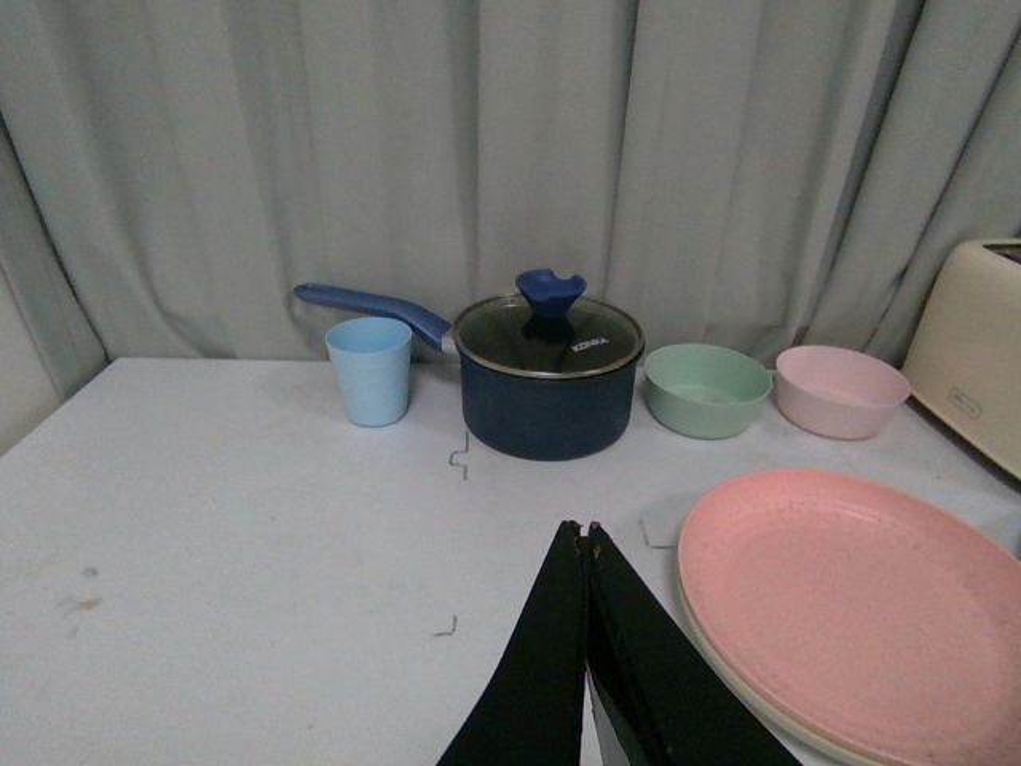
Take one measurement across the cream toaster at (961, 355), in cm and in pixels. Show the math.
Physical size ≈ 17.8 cm
Edge pixels: (961, 244), (961, 434)
Apparent size = 434 - 244 = 190 px
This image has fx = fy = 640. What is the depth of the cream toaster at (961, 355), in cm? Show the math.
Depth = focal length · physical size / apparent size = 640 · 17.8 / 190 = 60.0 cm
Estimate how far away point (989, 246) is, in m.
0.588
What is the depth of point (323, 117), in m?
0.542
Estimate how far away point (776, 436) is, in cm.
59.7
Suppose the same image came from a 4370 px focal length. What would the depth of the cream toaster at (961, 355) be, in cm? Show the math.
Depth = focal length · physical size / apparent size = 4370 · 17.8 / 190 = 409.4 cm
